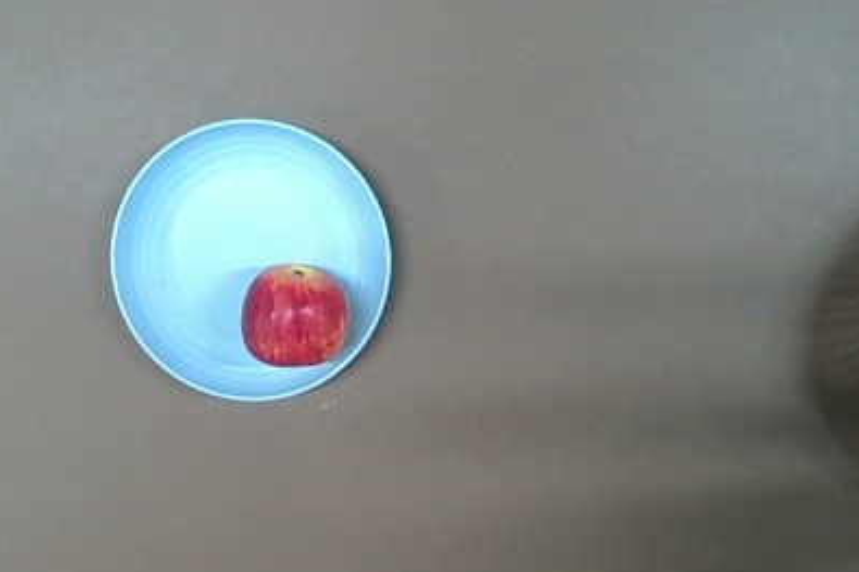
Q1. The blue plate at 203,235: how wide?
A1. 20.2 cm

Q2. Distance of the apple at 296,316 from the lens?
A2. 55.8 cm

Q3. What's the minimum gripper opening that fits around the apple at 296,316?
A3. 7.0 cm

Q4. Find the distance between the apple at 296,316 and the blue plate at 203,235.
A4. 10.7 cm

